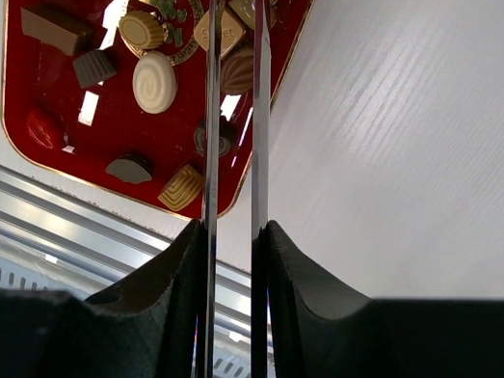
Exercise: find the lateral displacement from the fingertips to the shiny red tray located at <39, 75>. In inches, please.

5.2 left

With 2 inches more along my pointing direction, would I still be short of the shiny red tray located at <39, 75>? Answer yes or no.

yes

